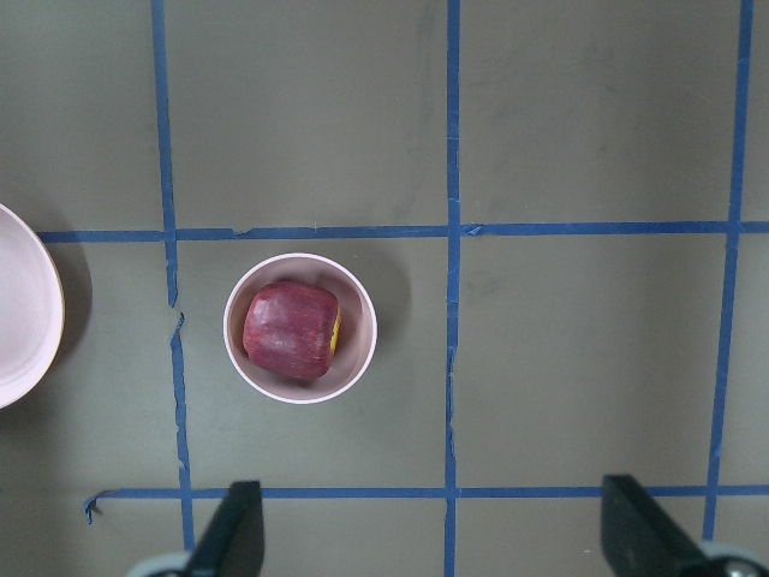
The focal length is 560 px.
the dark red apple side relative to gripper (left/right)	Left.
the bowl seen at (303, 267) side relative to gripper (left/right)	Left.
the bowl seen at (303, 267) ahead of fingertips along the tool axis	0.304 m.
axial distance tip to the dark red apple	0.266 m.
